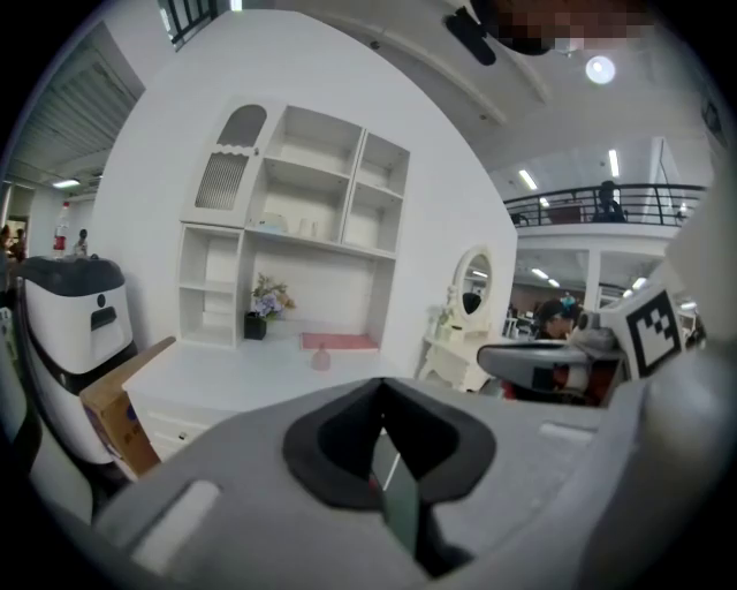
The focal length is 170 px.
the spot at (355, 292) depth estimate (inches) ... 46.9
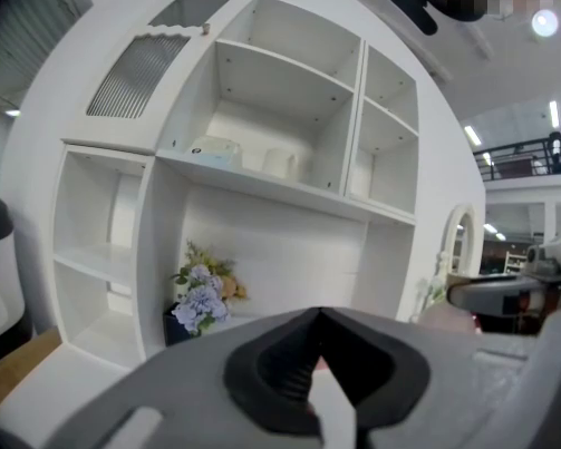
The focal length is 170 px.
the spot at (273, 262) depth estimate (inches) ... 26.1
